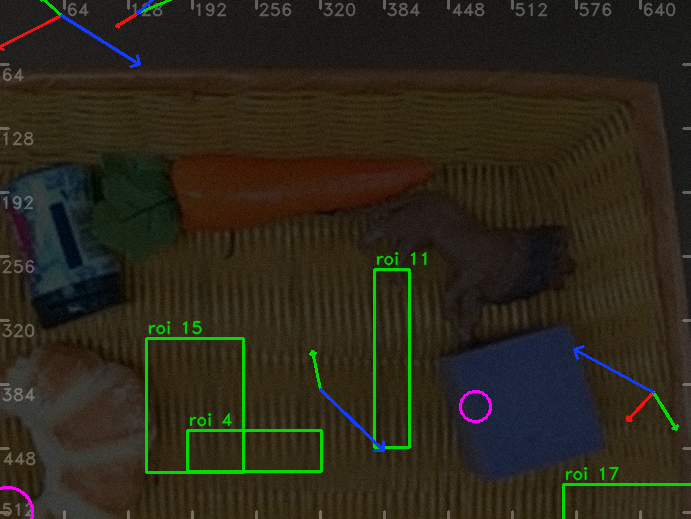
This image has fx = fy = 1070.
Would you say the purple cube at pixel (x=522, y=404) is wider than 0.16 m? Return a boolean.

False

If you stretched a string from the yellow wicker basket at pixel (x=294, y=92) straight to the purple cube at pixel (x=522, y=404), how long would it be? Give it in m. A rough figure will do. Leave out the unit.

0.19

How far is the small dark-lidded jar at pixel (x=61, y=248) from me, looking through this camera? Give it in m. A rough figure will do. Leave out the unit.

0.54

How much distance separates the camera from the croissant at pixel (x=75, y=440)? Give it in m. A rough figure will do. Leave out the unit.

0.52

